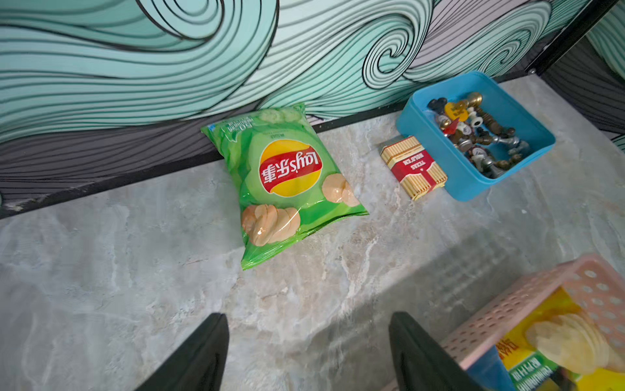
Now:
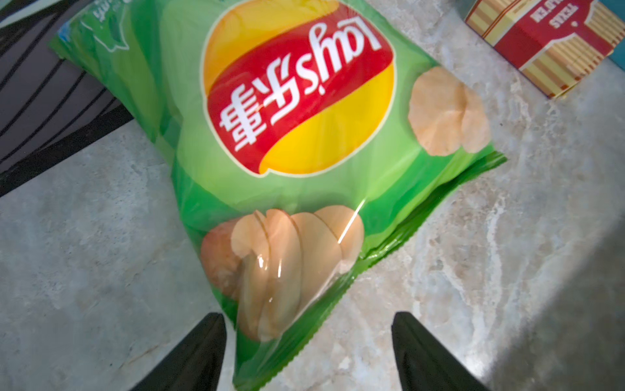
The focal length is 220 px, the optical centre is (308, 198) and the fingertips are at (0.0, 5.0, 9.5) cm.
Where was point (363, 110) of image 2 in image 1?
[307, 180]
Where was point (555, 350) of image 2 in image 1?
[384, 310]
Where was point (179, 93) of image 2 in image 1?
[251, 161]
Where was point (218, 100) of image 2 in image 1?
[263, 166]
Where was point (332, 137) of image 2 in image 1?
[296, 186]
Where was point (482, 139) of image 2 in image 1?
[353, 202]
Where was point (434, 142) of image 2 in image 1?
[330, 197]
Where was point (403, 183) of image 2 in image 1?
[316, 208]
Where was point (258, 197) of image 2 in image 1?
[267, 200]
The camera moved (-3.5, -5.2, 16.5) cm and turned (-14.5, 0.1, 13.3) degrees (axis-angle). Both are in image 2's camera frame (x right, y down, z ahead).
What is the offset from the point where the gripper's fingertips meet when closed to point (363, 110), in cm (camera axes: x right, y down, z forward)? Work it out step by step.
Match in image 1: (307, 180)
Lens distortion: small
Without the rotation = (307, 180) rotated by (14.5, -0.1, -13.3) degrees = (296, 123)
Parallax in x = 296 − 363 = -67 px
Pixels from centre = 296 − 308 = -12 px
Depth = (focal length × move right − pixels from centre × move ahead) / parallax = (220 × (-3.5) − (-12) × 16.5) / (-67) = (-770 − (-198)) / (-67) = -572 / (-67) = 8.5 cm
Right of the camera ≈ 2.1 cm
Down from the camera ≈ -3.2 cm
From the fingertips = (right, down, depth) − fingertips = (2.1, -3.2, 8.5) − (0.0, 5.0, 9.5) = (2.1, -8.2, -1.0) cm
If I closed now, would that point be between the fingertips? no
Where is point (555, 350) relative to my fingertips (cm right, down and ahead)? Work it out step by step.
Match in image 1: (384, 310)
Lens distortion: small
Without the rotation = (384, 310) rotated by (14.5, -0.1, -13.3) degrees = (393, 229)
Parallax in x = 393 − 555 = -162 px
Pixels from centre = 393 − 308 = 85 px
Depth = (focal length × move right − pixels from centre × move ahead) / parallax = (220 × (-3.5) − 85 × 16.5) / (-162) = (-770 − 1402.5) / (-162) = -2172.5 / (-162) = 13.4 cm
Right of the camera ≈ 15.2 cm
Down from the camera ≈ 8.7 cm
From the fingertips = (right, down, depth) − fingertips = (15.2, 8.7, 13.4) − (0.0, 5.0, 9.5) = (15.2, 3.7, 3.9) cm
If I closed now, would that point be between the fingertips? no
